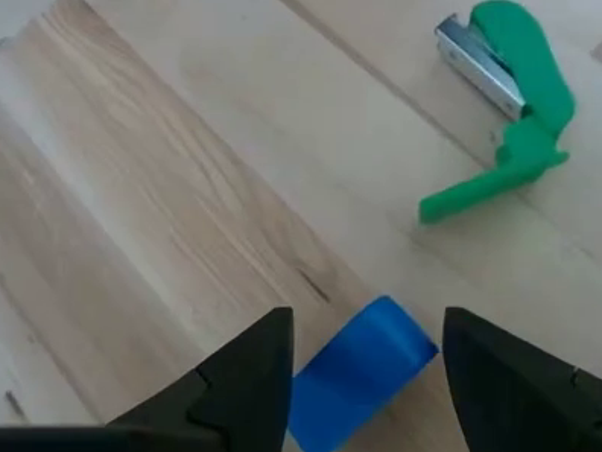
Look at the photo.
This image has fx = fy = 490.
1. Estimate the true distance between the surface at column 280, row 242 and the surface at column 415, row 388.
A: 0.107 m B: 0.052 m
B
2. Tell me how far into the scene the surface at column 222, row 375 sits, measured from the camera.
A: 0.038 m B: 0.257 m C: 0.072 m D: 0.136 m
C
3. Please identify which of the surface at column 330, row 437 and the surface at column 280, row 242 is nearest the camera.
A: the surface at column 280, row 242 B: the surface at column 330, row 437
B
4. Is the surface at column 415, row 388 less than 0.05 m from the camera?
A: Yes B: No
B
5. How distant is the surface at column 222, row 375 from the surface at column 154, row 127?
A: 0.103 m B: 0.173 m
A
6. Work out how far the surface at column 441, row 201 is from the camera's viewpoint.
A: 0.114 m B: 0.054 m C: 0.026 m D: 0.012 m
A
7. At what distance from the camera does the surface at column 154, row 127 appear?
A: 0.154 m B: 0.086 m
A
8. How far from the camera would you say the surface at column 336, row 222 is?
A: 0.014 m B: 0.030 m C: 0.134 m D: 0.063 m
C
